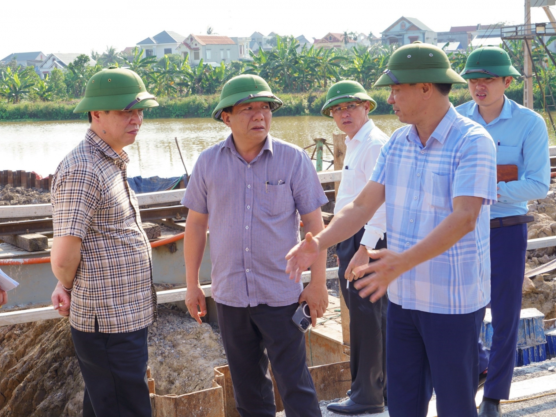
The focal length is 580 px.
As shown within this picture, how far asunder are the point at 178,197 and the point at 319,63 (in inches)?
1852

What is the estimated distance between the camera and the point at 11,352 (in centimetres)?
620

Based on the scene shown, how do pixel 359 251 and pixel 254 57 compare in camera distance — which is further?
pixel 254 57

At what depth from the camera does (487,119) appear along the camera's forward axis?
316cm

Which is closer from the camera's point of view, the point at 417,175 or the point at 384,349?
the point at 417,175

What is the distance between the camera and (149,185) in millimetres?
12315

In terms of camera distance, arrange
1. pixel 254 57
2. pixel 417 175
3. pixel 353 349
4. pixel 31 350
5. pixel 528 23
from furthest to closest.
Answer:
pixel 254 57 > pixel 528 23 > pixel 31 350 > pixel 353 349 > pixel 417 175

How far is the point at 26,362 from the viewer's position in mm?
5571

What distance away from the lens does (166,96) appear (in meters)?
52.8

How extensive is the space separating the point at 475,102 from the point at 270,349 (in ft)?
5.75

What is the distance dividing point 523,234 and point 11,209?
134 inches

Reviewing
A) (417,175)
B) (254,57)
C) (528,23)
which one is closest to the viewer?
(417,175)

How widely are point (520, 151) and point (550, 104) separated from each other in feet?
135

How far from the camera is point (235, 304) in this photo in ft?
9.15

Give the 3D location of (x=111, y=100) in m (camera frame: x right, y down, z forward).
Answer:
(-0.78, -0.51, 2.69)

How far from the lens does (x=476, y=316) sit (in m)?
2.26

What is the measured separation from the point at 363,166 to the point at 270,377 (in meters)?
1.27

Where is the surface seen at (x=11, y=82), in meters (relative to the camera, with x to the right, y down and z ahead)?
(-24.68, -11.66, 53.31)

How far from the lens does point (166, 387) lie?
16.8ft

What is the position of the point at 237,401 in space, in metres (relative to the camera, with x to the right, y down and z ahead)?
(-0.21, 0.99, 2.96)

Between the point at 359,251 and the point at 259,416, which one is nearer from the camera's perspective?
the point at 359,251

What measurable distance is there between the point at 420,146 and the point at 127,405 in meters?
1.78

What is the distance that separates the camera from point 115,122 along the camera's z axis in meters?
2.72
